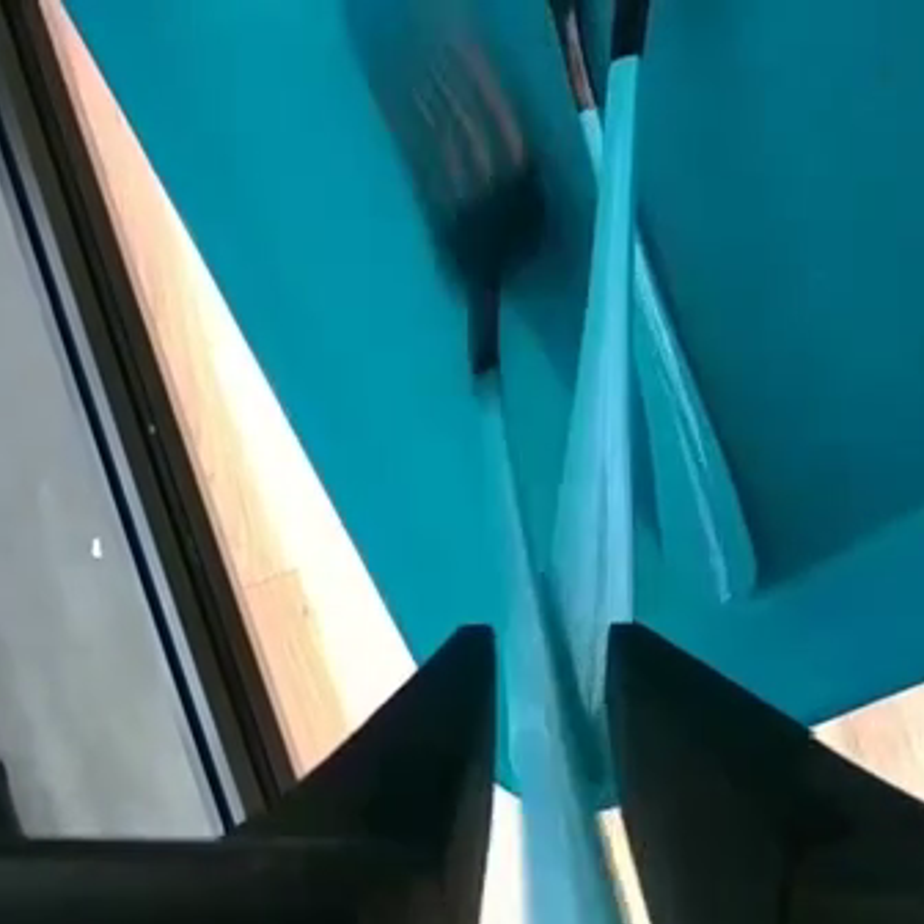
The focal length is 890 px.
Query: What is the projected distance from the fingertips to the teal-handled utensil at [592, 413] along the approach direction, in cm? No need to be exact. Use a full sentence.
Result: To be level with the teal-handled utensil at [592, 413], the gripper must still advance 2 cm.
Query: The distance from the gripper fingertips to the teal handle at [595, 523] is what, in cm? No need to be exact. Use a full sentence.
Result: The gap between the jaw tips and the teal handle at [595, 523] is about 2 cm.
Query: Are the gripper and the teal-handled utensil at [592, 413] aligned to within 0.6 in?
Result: nope
